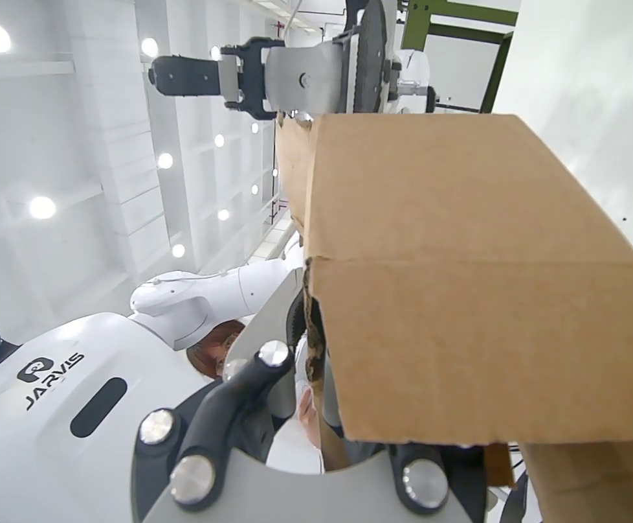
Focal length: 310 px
The estimated depth of the surface at (254,71) from the camera is 7.8 inches.
Between the surface at (465,142) and the surface at (250,199), the more distant from the lens is the surface at (250,199).
The 3D distance between the surface at (254,71) and the surface at (535,222) comes to 7.7 inches.
Comparing the surface at (52,383) and the surface at (10,329), the more distant object is the surface at (10,329).
The depth of the surface at (25,234) is 126.4 inches.
